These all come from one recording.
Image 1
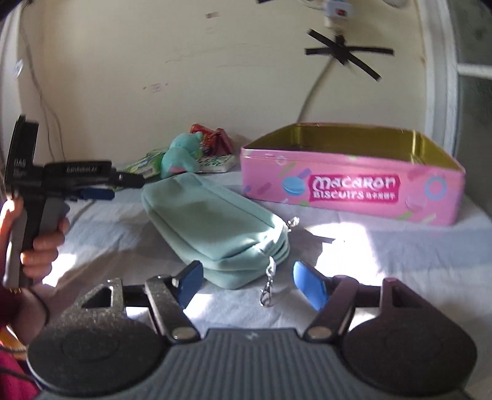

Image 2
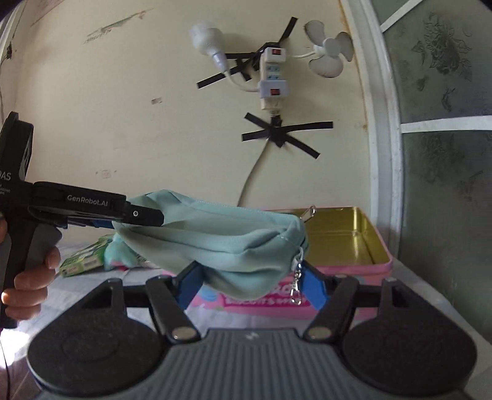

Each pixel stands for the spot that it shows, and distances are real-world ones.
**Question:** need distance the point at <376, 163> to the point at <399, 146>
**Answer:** ~0.079 m

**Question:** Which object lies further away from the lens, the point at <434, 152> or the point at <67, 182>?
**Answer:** the point at <67, 182>

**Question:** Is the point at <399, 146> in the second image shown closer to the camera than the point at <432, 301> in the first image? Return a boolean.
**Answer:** false

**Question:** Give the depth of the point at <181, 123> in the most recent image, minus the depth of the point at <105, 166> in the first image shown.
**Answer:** 0.351 m

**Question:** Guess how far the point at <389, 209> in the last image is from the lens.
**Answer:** ~0.531 m

